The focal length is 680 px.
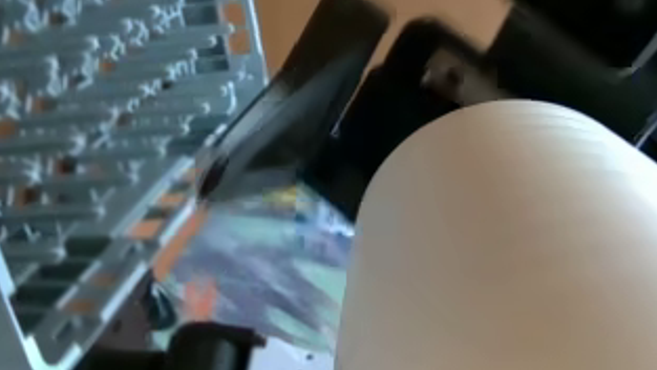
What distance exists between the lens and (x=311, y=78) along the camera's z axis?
168mm

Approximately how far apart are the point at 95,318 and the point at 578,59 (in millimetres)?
366

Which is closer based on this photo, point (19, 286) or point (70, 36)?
point (19, 286)

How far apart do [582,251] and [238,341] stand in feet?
1.492

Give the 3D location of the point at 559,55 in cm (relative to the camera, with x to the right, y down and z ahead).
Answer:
(6.6, -3.7, 19.5)

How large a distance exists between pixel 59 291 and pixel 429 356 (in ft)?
1.482

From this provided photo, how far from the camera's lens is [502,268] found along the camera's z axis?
0.072m

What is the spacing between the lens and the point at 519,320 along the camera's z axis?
6.3cm

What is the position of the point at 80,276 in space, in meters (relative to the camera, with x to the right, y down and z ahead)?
(-0.174, 0.064, 0.479)

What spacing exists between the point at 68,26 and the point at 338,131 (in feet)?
1.371

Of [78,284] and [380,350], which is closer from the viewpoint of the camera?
[380,350]

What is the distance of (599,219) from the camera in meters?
0.076

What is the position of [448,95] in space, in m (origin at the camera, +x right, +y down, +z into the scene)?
(0.038, -0.028, 0.215)

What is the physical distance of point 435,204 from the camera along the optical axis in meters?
0.095

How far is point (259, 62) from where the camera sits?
2.563 ft

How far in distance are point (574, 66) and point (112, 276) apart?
15.25 inches

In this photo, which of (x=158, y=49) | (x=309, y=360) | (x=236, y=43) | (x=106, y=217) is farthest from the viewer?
(x=236, y=43)

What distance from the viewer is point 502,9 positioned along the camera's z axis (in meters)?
0.873

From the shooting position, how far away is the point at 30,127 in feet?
1.684

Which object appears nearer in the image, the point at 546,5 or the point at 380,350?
the point at 380,350

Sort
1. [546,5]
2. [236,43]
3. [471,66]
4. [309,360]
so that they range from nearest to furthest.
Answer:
[546,5]
[471,66]
[309,360]
[236,43]

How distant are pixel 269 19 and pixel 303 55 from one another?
80.0 cm

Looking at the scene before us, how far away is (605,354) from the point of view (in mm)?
55
